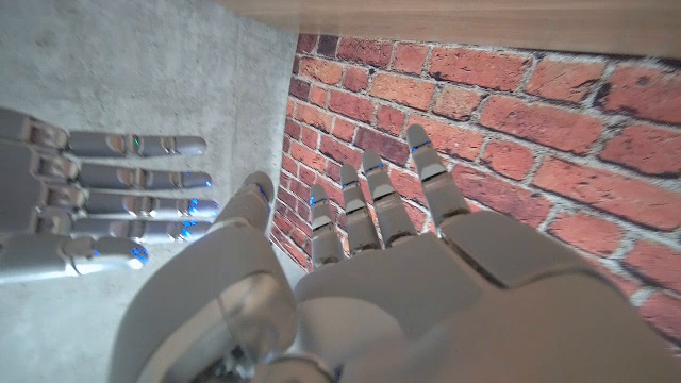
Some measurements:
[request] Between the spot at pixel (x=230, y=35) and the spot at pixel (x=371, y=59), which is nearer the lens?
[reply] spot at pixel (x=371, y=59)
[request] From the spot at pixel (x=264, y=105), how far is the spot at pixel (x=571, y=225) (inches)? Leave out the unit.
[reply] 36.7
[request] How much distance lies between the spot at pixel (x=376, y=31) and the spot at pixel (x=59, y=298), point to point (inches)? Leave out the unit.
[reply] 46.8
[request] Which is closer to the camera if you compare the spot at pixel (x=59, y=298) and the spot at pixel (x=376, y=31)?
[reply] spot at pixel (x=376, y=31)
